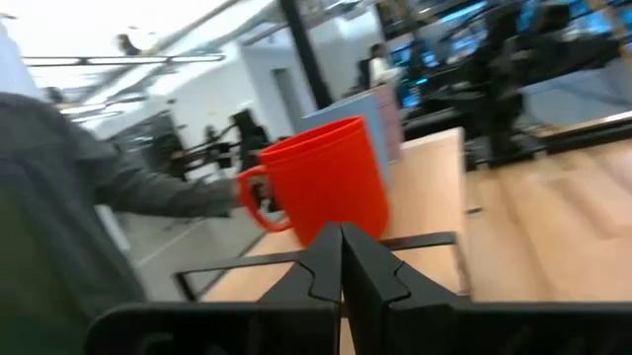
- What's the spatial distance between the surface at 155,153 and the surface at 534,78? Use inches. Leave out the unit.
= 171.7
- Calculate the distance from the surface at 539,41 to the surface at 242,79. Use inches. Leave out the unit.
= 180.7
- Is the distance from the camera to the surface at 155,153 greater than the distance to the surface at 486,259? True or false?
= True
- How far apart, point to point, are the surface at 314,331 and the surface at 271,20? Use inches. Leave out the unit.
= 209.2
